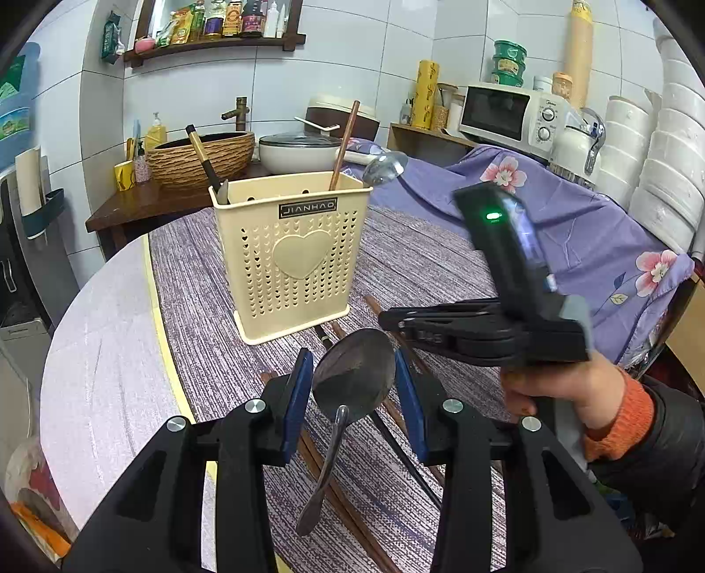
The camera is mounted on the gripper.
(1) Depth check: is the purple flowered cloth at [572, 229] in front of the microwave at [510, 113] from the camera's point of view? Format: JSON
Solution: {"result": true}
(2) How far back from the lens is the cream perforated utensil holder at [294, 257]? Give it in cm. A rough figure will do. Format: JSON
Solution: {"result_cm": 24}
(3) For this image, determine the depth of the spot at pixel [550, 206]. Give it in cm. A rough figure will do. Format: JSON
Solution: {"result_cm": 58}
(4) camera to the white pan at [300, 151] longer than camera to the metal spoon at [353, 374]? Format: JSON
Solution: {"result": true}
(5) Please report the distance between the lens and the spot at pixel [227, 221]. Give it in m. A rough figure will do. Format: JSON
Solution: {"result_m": 0.18}
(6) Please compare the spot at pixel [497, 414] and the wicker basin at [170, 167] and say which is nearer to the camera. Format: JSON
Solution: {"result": "spot at pixel [497, 414]"}
